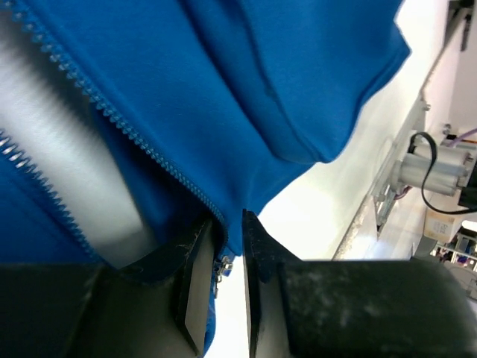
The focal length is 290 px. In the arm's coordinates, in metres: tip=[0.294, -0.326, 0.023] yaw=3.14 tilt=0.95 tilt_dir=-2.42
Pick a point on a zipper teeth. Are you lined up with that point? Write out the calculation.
Zipper teeth: at (16, 156)
Going straight down, the gripper lands at: (226, 215)
Error right in the image ~ -0.080 m
Error up in the image ~ 0.044 m
Image right, in the arm's axes = (cos(yaw), sin(yaw)) = (cos(3.14), sin(3.14)) = (-1.000, 0.002)
Image up, in the arm's axes = (-sin(yaw), cos(yaw)) = (-0.002, -1.000)
Move = error right * image right + error up * image up = -0.080 * (-1.000, 0.002) + 0.044 * (-0.002, -1.000) = (0.080, -0.044) m
New position = tip + move = (0.294, -0.326) + (0.080, -0.044) = (0.374, -0.370) m
Distance to move = sqrt(0.080**2 + (-0.044)**2) = 0.091 m
Lined up (within 0.02 m)? 0.091 >= 0.02, so no
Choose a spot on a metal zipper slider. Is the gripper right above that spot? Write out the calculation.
Metal zipper slider: at (224, 266)
Going straight down, the gripper lands at: (226, 215)
Error right in the image ~ 0.005 m
Error up in the image ~ -0.037 m
Image right, in the arm's axes = (cos(yaw), sin(yaw)) = (cos(3.14), sin(3.14)) = (-1.000, 0.002)
Image up, in the arm's axes = (-sin(yaw), cos(yaw)) = (-0.002, -1.000)
Move = error right * image right + error up * image up = 0.005 * (-1.000, 0.002) + (-0.037) * (-0.002, -1.000) = (-0.005, 0.037) m
New position = tip + move = (0.294, -0.326) + (-0.005, 0.037) = (0.289, -0.289) m
Distance to move = sqrt((-0.005)**2 + 0.037**2) = 0.037 m
Lined up (within 0.02 m)? 0.037 >= 0.02, so no
